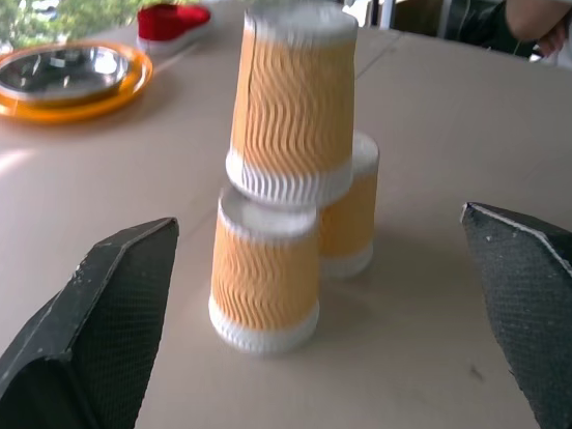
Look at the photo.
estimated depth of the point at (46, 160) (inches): 13.3
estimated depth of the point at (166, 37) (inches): 21.4
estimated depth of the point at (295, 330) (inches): 8.6
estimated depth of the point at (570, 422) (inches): 2.5
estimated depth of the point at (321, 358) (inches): 8.5
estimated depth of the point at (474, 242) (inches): 3.8
